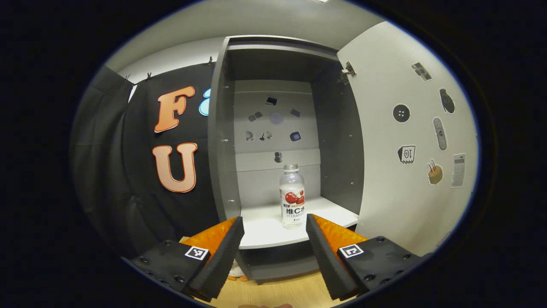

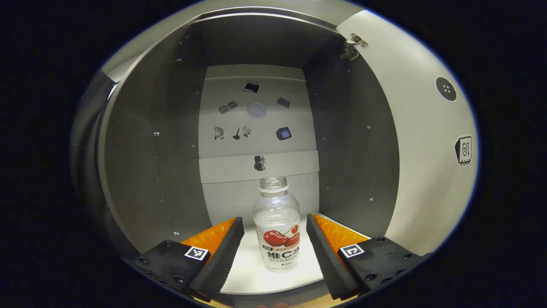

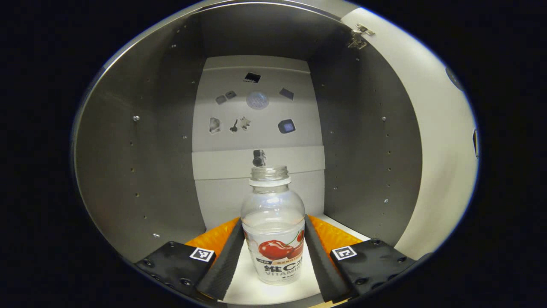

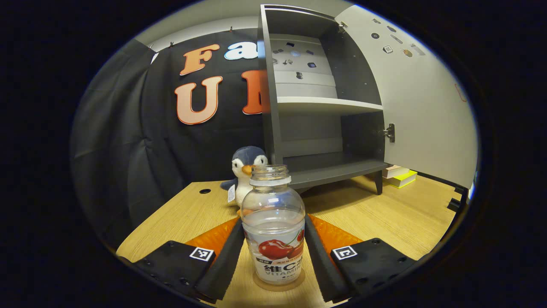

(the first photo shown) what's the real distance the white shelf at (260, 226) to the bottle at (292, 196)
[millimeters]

147

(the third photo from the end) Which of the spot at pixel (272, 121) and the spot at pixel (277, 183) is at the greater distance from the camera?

spot at pixel (272, 121)

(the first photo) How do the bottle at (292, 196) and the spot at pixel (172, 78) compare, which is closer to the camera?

bottle at (292, 196)

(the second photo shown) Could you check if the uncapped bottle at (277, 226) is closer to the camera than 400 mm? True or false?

True.

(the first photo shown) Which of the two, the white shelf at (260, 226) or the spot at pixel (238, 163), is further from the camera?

spot at pixel (238, 163)

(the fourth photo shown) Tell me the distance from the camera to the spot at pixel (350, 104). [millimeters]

274

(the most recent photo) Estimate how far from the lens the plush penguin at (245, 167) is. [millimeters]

336

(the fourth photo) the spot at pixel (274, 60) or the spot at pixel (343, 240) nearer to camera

spot at pixel (343, 240)

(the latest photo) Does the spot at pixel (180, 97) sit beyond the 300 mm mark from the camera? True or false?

True.

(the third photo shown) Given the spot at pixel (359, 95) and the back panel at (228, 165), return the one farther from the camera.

back panel at (228, 165)

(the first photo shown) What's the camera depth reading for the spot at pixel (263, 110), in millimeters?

540

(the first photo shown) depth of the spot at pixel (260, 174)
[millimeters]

527

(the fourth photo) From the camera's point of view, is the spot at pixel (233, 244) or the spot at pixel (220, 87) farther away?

spot at pixel (220, 87)

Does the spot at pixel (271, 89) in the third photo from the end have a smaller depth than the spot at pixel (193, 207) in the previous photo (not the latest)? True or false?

False.

